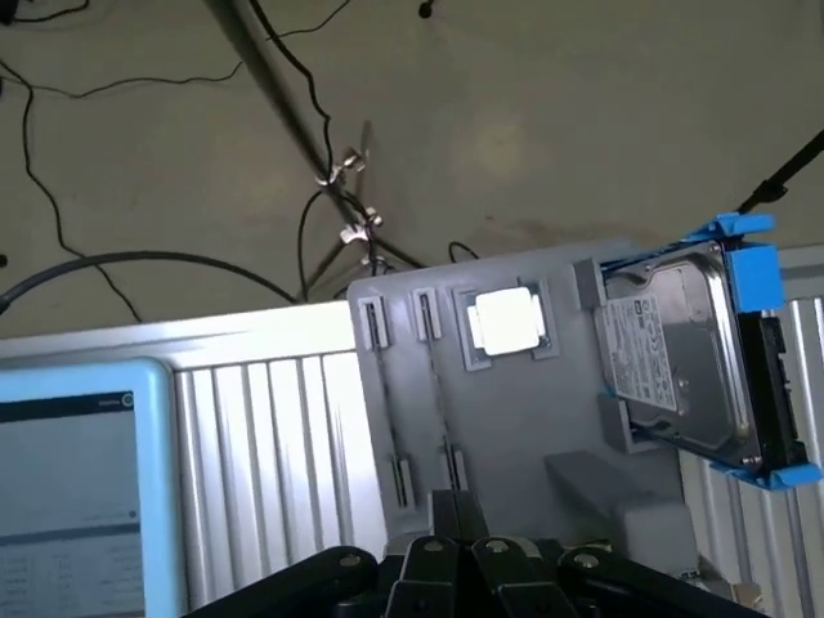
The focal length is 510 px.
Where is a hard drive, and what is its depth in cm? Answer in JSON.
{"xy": [693, 366], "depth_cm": 23.6}
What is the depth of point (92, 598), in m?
0.324
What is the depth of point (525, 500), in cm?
35.1
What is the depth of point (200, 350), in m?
0.365
